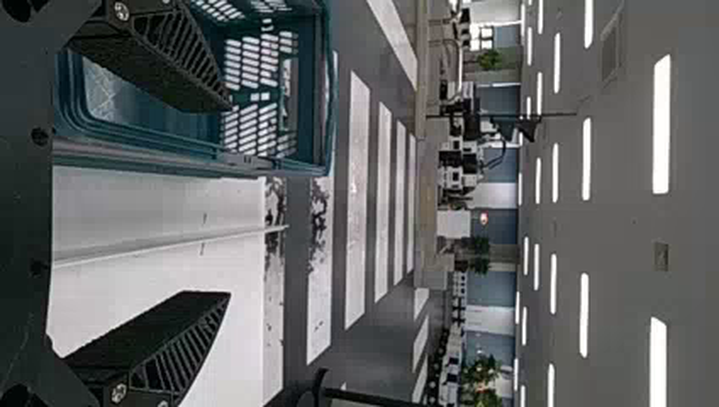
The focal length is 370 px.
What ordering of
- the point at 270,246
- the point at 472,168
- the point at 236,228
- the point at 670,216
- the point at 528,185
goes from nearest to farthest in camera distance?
the point at 236,228 → the point at 270,246 → the point at 670,216 → the point at 472,168 → the point at 528,185

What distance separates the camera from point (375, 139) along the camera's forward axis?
3.948 m

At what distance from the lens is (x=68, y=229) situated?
0.316 metres

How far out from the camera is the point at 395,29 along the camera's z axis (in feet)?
15.615

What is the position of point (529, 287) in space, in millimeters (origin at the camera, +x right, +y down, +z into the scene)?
(5027, 2535, 10813)

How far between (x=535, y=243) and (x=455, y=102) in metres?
5.022

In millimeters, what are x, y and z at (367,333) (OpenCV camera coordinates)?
(77, 1352, 3772)

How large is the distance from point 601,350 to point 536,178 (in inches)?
244.23

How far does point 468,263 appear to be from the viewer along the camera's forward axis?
13.841 metres

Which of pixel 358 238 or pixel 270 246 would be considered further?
pixel 358 238

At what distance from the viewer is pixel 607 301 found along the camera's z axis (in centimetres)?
463.2

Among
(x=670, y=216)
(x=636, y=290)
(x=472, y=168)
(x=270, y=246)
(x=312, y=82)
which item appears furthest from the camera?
(x=472, y=168)

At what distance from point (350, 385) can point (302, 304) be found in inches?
55.05

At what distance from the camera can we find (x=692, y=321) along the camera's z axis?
284.2cm

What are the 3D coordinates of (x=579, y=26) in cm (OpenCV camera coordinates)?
(378.6, -303.4, 628.5)

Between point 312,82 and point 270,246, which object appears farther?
point 270,246

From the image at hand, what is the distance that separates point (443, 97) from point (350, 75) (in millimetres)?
5445

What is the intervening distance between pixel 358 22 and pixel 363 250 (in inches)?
83.80

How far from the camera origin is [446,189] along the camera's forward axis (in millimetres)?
9541

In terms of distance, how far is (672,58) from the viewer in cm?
325.2

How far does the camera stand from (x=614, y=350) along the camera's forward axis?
438.2cm

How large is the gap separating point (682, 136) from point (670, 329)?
5.441 feet

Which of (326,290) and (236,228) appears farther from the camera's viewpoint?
(326,290)
